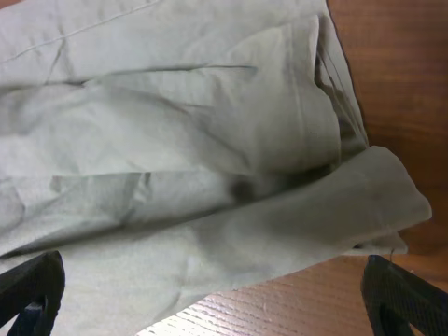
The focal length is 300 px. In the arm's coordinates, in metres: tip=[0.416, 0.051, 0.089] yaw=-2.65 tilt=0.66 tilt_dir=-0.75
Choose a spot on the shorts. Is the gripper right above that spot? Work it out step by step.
Shorts: at (150, 140)
Where the gripper would land: (248, 253)
Error right in the picture ~ -0.067 m
Error up in the picture ~ 0.073 m
Picture right, in the arm's axes = (cos(yaw), sin(yaw)) = (cos(-2.65), sin(-2.65)) = (-0.882, -0.472)
Picture up, in the arm's axes = (-sin(yaw), cos(yaw)) = (0.472, -0.882)
Move = error right * picture right + error up * picture up = -0.067 * (-0.882, -0.472) + 0.073 * (0.472, -0.882) = (0.094, -0.033) m
New position = tip + move = (0.416, 0.051) + (0.094, -0.033) = (0.510, 0.018) m
Length of the move = sqrt(0.094**2 + (-0.033)**2) = 0.100 m
Lined up (within 0.02 m)? 0.100 >= 0.02, so no
